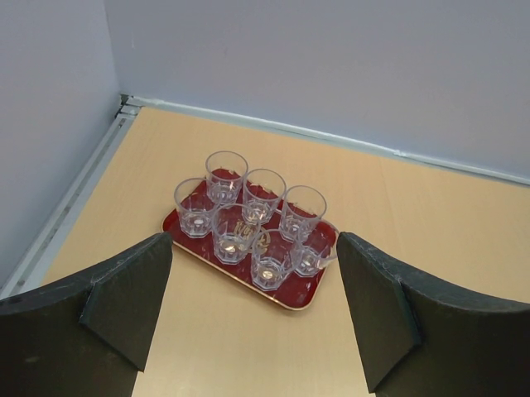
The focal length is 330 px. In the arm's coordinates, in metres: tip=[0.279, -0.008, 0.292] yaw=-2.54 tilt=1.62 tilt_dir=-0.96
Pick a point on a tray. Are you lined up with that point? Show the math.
Tray: pixel (295, 294)
Where the gripper would land if it went straight down: (214, 385)
Gap right in the image ≈ 0.099 m
Gap up in the image ≈ 0.116 m
Image right, in the arm's axes = (cos(yaw), sin(yaw)) = (cos(-2.54), sin(-2.54)) = (-0.824, -0.566)
Image up, in the arm's axes = (-sin(yaw), cos(yaw)) = (0.566, -0.824)
Move = gap right × image right + gap up × image up = 0.099 × (-0.824, -0.566) + 0.116 × (0.566, -0.824) = (-0.016, -0.152) m
New position = tip + move = (0.279, -0.008) + (-0.016, -0.152) = (0.263, -0.160) m
Distance to move = √((-0.016)² + (-0.152)²) = 0.153 m
Lined up (within 0.02 m)? 0.153 ≥ 0.02, so no
